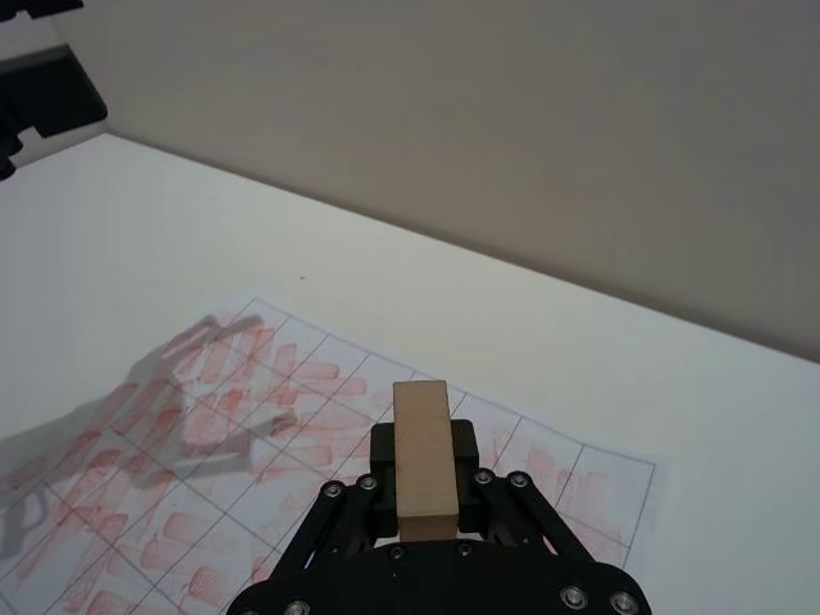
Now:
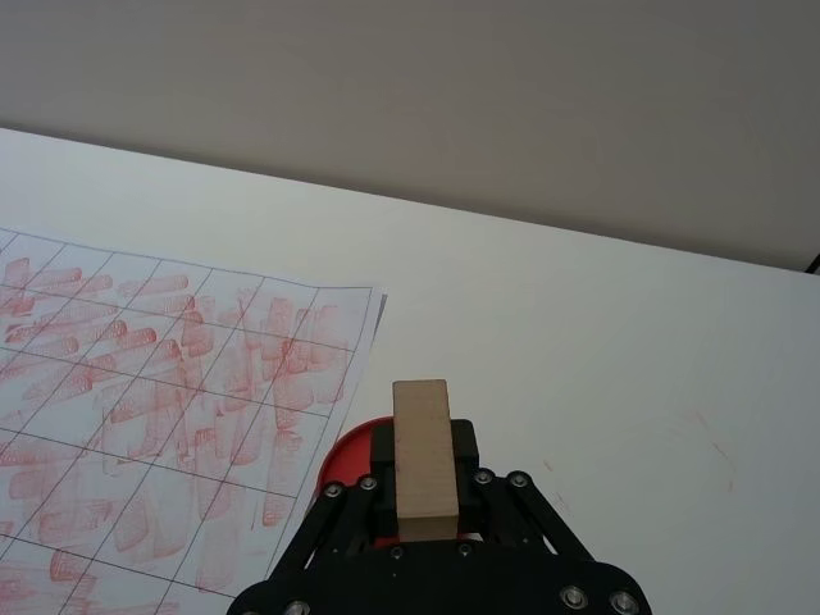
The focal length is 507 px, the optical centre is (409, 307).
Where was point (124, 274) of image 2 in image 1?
[379, 382]
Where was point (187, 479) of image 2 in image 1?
out of view
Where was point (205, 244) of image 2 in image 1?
[459, 361]
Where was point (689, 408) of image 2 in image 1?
out of view
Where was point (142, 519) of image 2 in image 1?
out of view
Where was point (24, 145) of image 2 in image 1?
[301, 225]
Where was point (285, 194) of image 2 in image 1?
[545, 315]
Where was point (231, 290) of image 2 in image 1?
[486, 426]
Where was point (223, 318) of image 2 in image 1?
hidden
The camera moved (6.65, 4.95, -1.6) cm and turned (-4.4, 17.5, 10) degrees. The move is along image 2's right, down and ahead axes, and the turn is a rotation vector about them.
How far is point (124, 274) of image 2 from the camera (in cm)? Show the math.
In image 1: (379, 382)
Lens distortion: small
Without the rotation = (379, 382) rotated by (4.4, -17.5, -10) degrees = (229, 364)
Disparity in x = 229 - 124 = 105 px
Pixels from centre = 229 - 409 = -180 px
Depth = (focal length * move right - pixels from centre * move ahead) / disparity = (507 * 6.65 - (-180) * (-1.6)) / 105 = (3371.55 - 288) / 105 = 3083.55 / 105 = 29.4 cm
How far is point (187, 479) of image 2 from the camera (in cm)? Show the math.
In image 1: out of view, so can't triangulate
Estimated depth ≈ 21.6 cm
